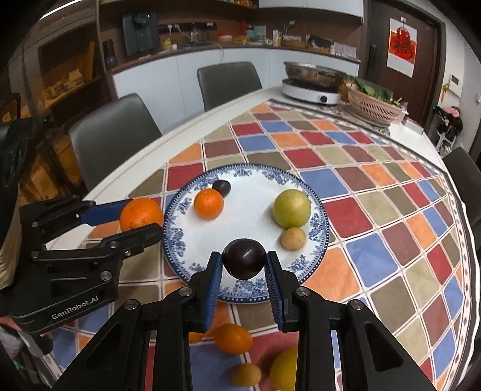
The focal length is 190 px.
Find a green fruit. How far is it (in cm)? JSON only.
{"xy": [291, 208], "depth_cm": 21.2}
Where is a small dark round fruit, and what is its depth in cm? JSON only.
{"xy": [244, 255], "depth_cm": 10.7}
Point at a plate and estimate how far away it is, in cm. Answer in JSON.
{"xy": [189, 241], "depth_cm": 22.4}
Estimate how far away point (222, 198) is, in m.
0.243
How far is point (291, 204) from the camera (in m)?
0.213
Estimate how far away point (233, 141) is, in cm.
39.7
